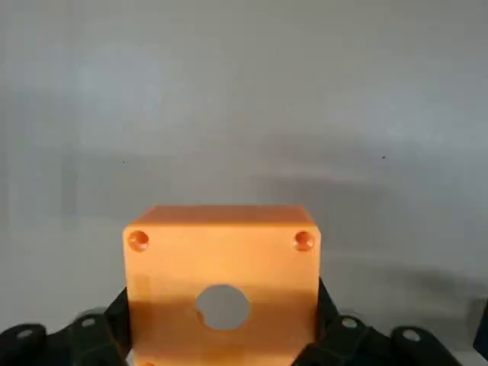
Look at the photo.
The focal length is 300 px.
- the orange button box at (222, 282) height off gripper centerline, wrist view: 0.02 metres up
